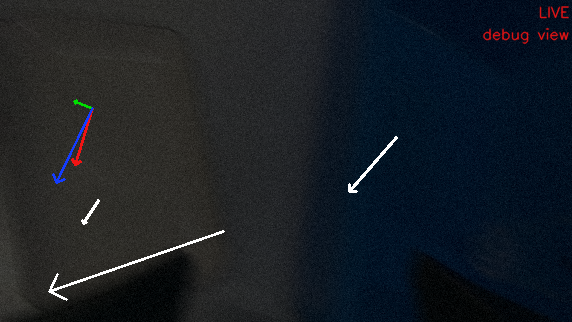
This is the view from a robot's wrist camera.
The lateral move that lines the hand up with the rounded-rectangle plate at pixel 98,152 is 0.190m to the left.
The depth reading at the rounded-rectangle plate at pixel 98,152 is 0.346m.
